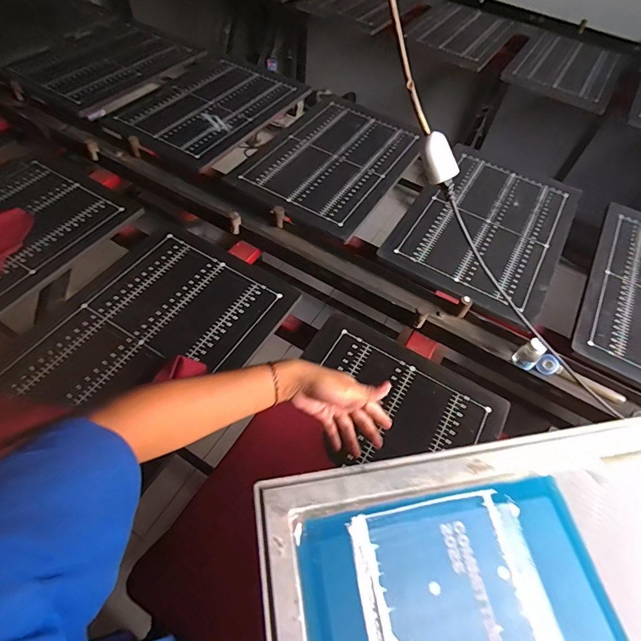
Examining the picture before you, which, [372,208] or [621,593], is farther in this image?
[372,208]

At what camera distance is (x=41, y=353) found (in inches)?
31.06

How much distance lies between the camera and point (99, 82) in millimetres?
1496

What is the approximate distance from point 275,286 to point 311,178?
41.3 centimetres

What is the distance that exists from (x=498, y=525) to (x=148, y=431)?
16.31 inches

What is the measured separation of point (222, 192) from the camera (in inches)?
44.24

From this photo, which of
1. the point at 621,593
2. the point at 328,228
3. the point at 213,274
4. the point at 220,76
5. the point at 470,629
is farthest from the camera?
the point at 220,76

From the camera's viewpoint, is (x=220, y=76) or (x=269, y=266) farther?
(x=269, y=266)

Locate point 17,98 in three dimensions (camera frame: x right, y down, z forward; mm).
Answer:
(-1040, -763, 1352)

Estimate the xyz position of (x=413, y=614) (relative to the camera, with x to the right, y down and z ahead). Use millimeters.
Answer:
(95, 301, 404)

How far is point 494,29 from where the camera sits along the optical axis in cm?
192.6

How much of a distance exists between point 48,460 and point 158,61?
176.0 cm

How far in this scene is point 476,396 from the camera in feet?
2.571

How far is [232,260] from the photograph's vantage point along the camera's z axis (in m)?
0.949

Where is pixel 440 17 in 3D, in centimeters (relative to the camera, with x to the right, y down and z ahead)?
(61.5, -155.6, 202.3)

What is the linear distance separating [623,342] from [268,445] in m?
0.825

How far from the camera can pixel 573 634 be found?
40.1cm

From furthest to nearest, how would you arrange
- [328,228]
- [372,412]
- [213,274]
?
[328,228] > [213,274] > [372,412]

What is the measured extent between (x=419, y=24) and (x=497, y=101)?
66.4cm

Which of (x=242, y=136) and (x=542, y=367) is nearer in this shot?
(x=542, y=367)

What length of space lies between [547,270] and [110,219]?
1.145 metres

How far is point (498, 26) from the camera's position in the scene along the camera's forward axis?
6.416ft

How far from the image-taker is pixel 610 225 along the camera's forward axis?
3.748 ft
